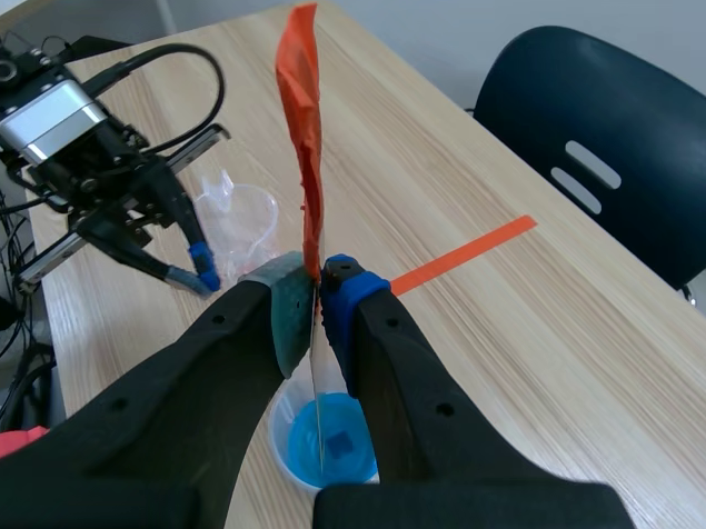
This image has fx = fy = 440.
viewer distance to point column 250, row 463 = 15.0 inches
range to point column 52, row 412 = 24.4 inches
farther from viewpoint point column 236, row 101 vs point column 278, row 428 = Point column 236, row 101
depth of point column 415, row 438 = 2.4 inches
